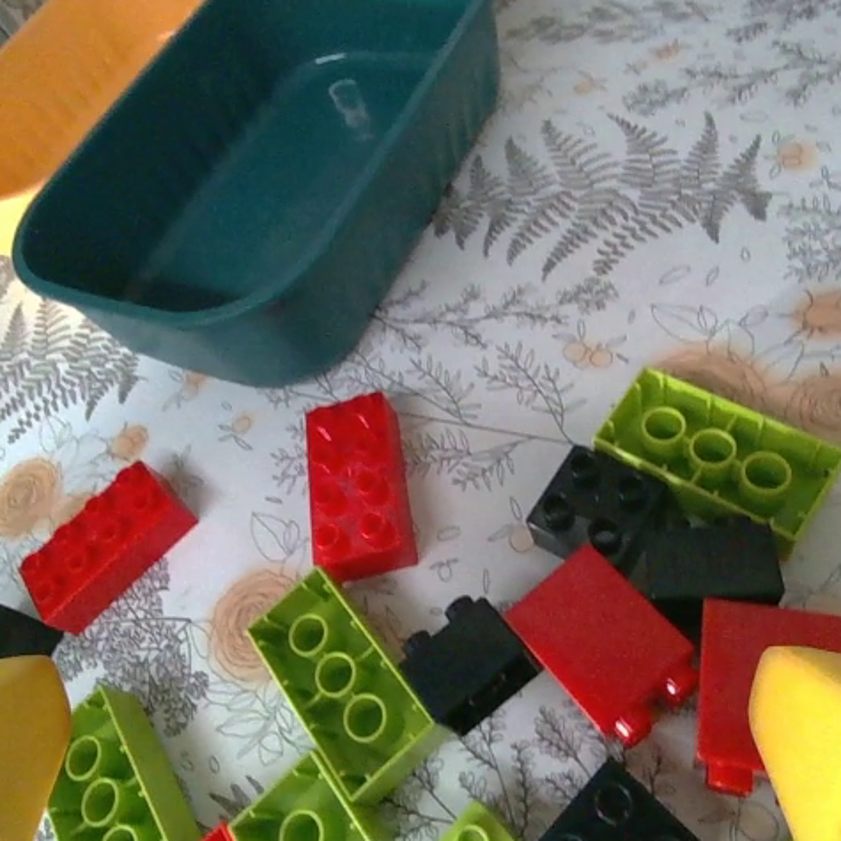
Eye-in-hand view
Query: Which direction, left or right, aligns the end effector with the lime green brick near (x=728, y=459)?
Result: Right
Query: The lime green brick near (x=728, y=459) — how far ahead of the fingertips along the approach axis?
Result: 10.9 centimeters
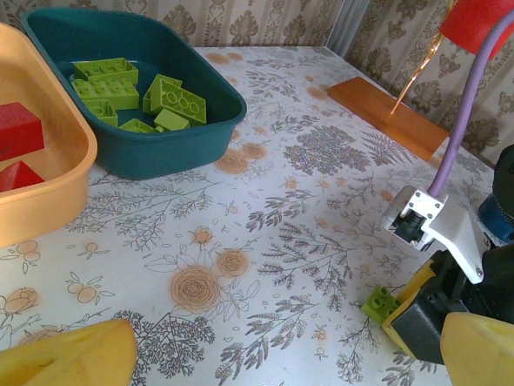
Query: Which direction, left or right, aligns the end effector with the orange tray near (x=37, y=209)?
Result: Left
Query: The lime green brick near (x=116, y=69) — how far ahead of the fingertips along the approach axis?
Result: 36.8 centimeters
